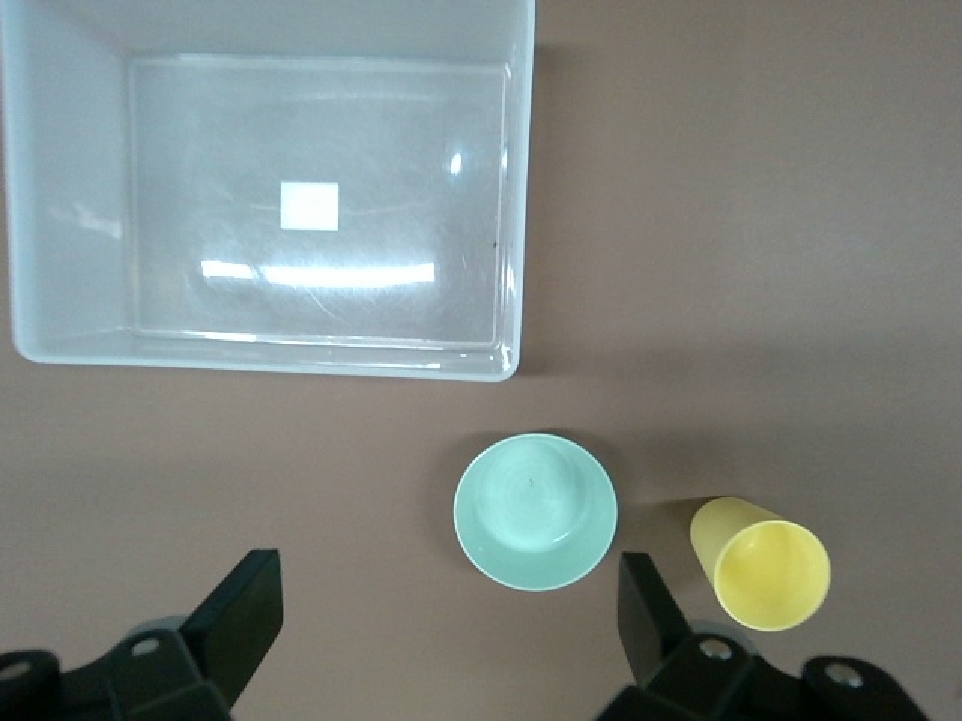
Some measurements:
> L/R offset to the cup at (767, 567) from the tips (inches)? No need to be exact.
right 9
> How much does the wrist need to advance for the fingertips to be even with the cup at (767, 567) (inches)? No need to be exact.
10
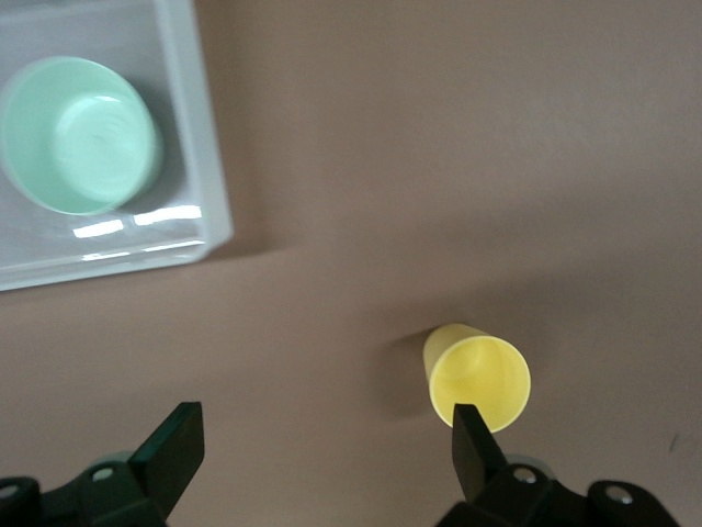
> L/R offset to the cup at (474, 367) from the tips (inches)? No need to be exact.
right 5
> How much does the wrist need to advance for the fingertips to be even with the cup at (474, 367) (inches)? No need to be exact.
9
